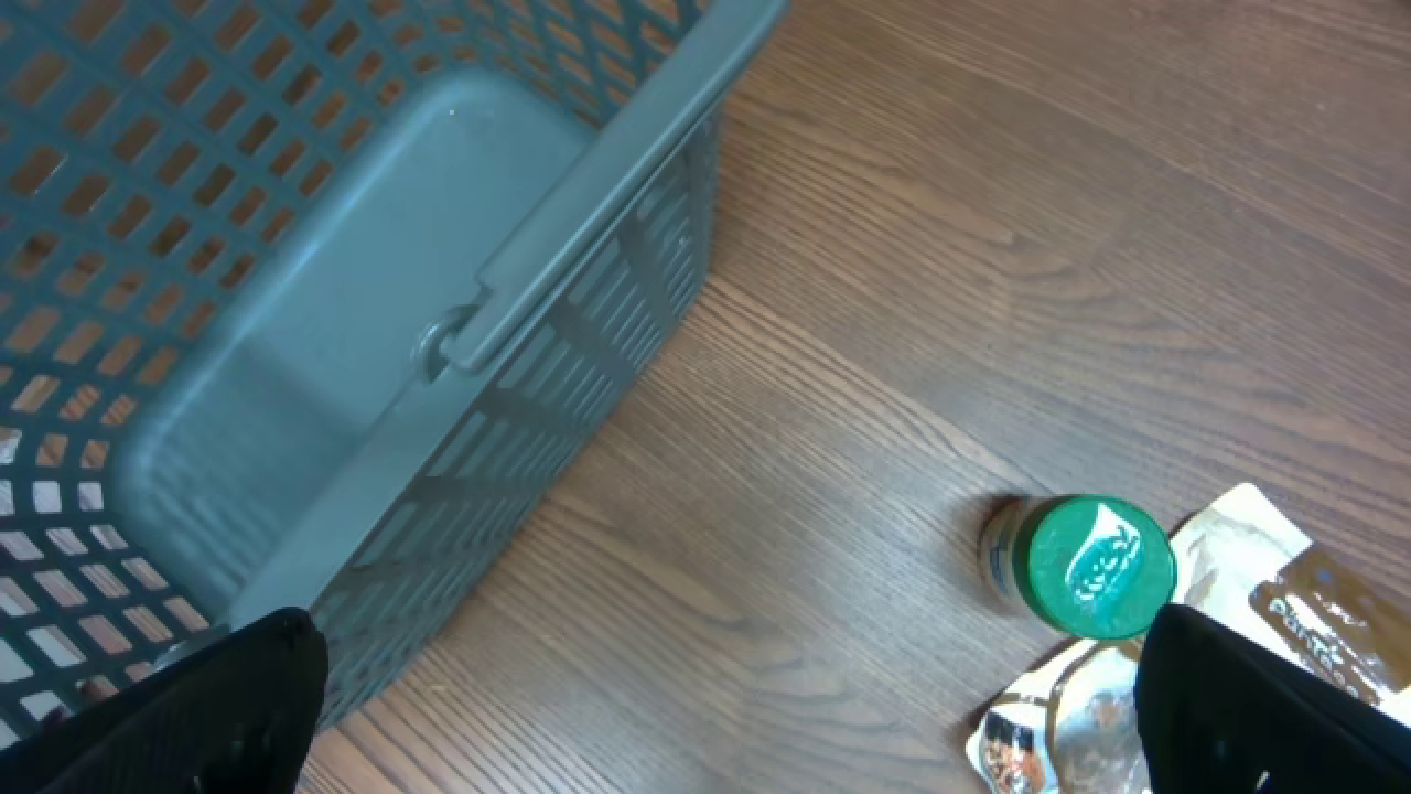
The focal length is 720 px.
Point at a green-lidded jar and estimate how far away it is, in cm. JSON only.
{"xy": [1074, 550], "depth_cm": 32.3}
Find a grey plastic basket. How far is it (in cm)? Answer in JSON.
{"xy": [356, 210], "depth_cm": 44.4}
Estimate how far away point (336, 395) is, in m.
0.425
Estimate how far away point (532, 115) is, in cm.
44.8
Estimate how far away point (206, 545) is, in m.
0.411
